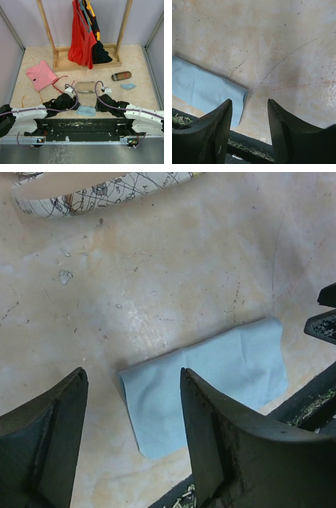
Q1. How far away does the folded blue cloth at 227,361 sit from the point where this was shot? [centimeters]
A1. 20.6

Q2. Please report the left/right offset of the folded blue cloth at 227,361 from the gripper. [centimeters] Use signs: + is left.
A2. -7.0

